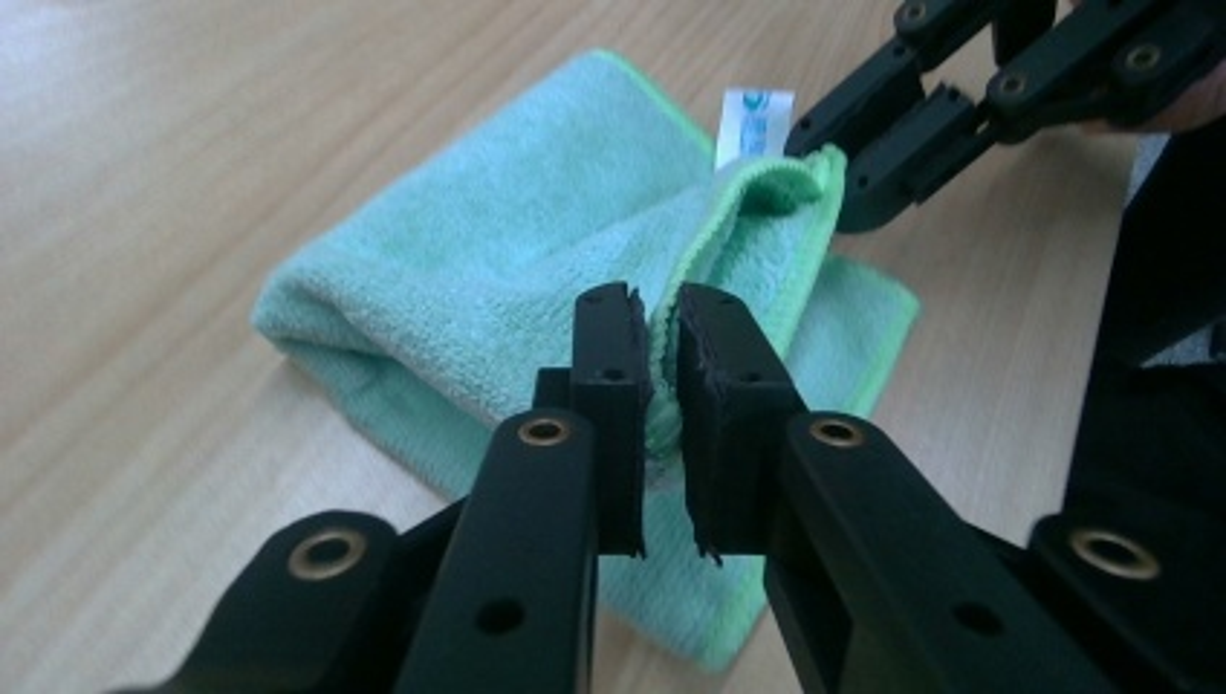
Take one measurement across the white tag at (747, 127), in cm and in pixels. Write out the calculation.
Actual size ≈ 1.8 cm
Opposite edges: (722, 125), (785, 132)
Size in pixels = √((785 − 722)² + (132 − 125)²) = 63 px
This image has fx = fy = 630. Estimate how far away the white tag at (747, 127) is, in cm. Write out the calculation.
Distance from the camera = focal length × actual size / size in pixels = 630 × 1.8 / 63 = 18.0 cm
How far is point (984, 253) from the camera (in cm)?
20.9
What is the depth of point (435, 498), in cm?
14.4
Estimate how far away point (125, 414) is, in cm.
14.5
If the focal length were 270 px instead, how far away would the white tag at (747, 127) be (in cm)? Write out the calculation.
Distance from the camera = focal length × actual size / size in pixels = 270 × 1.8 / 63 = 7.7 cm
